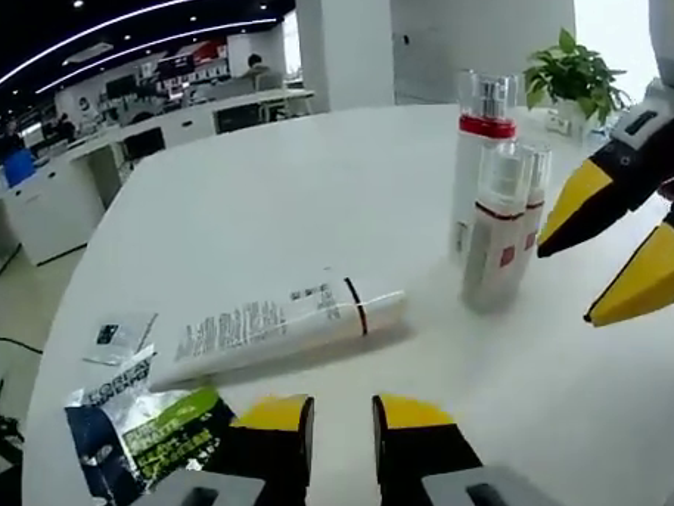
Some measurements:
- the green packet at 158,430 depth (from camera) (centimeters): 14.5
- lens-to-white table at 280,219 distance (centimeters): 36.3
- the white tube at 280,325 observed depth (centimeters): 18.7
